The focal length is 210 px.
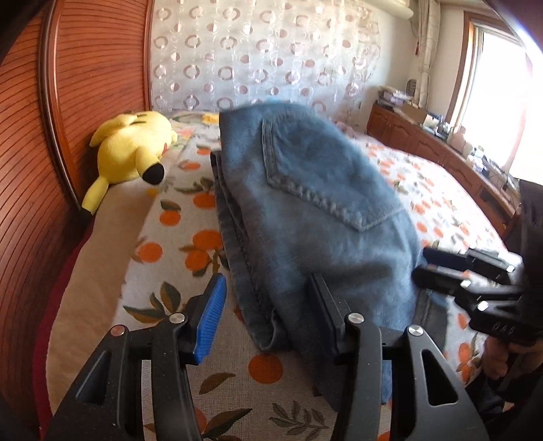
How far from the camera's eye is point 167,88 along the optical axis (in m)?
1.426

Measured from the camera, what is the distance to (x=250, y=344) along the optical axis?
0.358 feet

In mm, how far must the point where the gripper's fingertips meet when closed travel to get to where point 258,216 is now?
43

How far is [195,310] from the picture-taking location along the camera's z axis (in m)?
0.081

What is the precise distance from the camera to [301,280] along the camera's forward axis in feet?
0.369

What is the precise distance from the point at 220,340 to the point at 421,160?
1.869 feet

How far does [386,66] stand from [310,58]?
0.840m

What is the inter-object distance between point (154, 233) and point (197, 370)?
112 millimetres

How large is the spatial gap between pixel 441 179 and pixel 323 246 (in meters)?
0.461

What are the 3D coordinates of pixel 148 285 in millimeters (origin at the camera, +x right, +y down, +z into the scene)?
(-81, 39, 124)

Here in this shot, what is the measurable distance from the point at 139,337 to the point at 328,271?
0.100m

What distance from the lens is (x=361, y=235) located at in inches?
4.87

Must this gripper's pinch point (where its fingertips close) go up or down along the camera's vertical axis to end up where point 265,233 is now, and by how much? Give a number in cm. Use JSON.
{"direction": "up", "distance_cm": 3.2}

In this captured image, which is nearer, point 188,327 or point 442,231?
point 188,327

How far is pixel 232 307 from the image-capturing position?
0.412 ft

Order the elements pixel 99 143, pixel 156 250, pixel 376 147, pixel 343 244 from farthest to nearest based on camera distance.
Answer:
pixel 99 143 → pixel 376 147 → pixel 156 250 → pixel 343 244

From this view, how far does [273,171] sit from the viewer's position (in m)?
0.151

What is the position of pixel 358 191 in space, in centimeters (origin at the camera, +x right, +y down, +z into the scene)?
(6.9, -2.8, 14.6)

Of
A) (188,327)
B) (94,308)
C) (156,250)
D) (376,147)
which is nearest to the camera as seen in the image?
(188,327)

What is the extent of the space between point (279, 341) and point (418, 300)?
106 mm

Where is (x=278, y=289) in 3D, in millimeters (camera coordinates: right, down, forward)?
(6, 33, 111)

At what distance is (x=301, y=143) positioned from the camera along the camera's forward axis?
0.172 metres

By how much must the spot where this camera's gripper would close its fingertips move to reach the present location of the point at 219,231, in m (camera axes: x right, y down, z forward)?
(-0.038, -0.032, 0.038)

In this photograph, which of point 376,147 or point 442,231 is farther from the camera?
point 376,147

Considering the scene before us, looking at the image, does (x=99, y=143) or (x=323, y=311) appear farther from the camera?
(x=99, y=143)

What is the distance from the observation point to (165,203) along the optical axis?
0.184m

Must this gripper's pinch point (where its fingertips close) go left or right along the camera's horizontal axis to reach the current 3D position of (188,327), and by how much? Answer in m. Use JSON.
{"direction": "left", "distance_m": 0.030}
